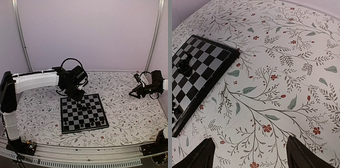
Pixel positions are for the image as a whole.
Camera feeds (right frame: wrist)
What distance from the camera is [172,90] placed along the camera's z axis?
295 mm

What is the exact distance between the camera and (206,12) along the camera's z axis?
542mm

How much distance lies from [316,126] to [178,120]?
304 millimetres

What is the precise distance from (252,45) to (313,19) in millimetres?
212

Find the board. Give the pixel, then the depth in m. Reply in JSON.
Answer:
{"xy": [210, 63], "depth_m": 0.299}

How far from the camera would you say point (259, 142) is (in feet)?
0.65

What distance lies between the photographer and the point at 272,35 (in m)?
0.31

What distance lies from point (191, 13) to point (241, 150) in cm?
87.7

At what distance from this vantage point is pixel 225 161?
7.56 inches

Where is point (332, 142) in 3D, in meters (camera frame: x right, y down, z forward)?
(0.135, 0.102, 0.162)

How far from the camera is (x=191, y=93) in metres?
0.27

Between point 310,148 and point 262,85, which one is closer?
point 310,148

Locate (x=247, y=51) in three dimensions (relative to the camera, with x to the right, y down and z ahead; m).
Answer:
(-0.021, -0.085, 0.305)

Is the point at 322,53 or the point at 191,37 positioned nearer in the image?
the point at 322,53

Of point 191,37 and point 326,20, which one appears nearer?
point 326,20

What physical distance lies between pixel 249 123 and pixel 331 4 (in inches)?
17.03

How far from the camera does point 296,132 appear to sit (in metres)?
0.19

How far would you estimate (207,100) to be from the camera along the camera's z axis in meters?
0.27

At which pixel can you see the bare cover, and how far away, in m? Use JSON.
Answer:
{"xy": [249, 155], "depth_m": 0.190}
